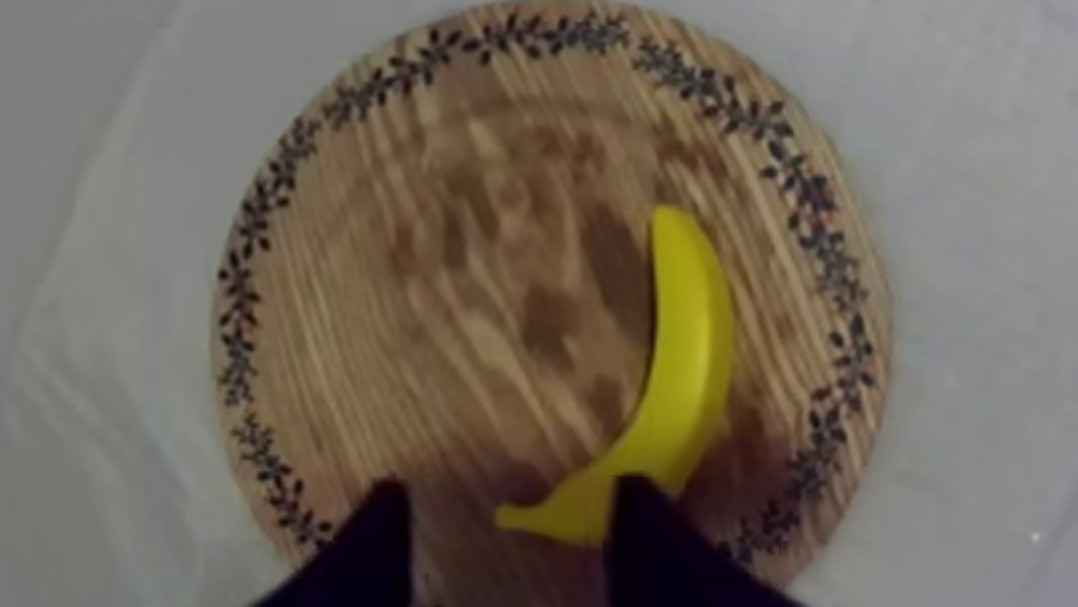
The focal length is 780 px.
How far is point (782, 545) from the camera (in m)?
0.306
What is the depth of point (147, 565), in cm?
41.5
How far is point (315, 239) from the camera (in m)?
0.397
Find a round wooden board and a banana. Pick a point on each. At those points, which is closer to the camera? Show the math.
Round wooden board: pixel (433, 309), depth ≈ 37.2 cm
Banana: pixel (664, 441), depth ≈ 31.9 cm
Compare the depths: 31.9 < 37.2
Closer: banana
